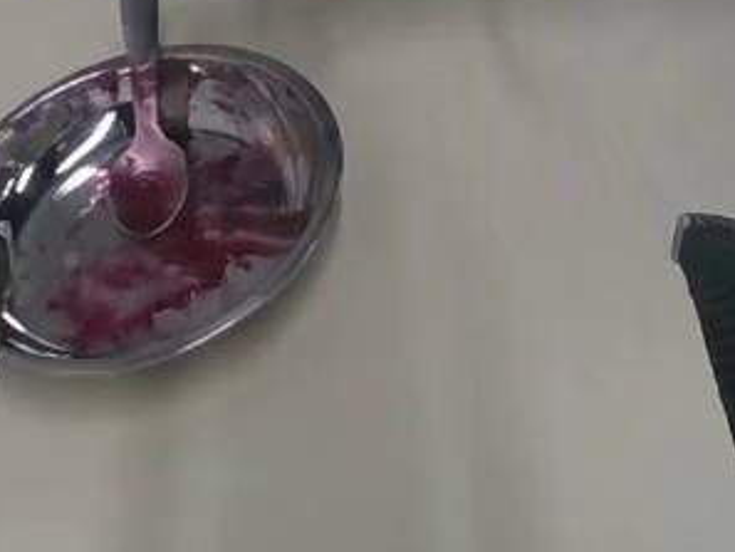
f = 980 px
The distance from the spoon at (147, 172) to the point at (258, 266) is 5.9 cm.
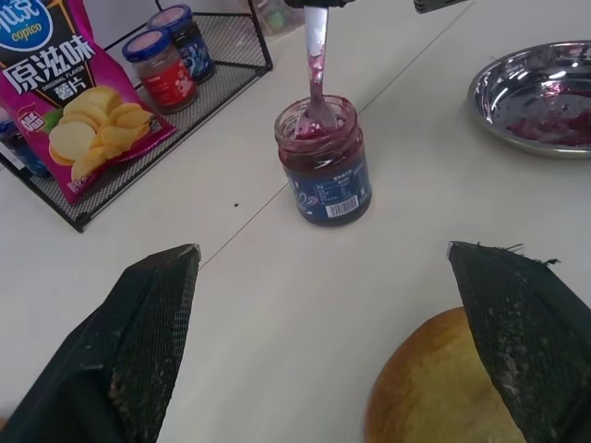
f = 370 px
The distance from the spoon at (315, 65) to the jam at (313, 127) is 3.7 cm.
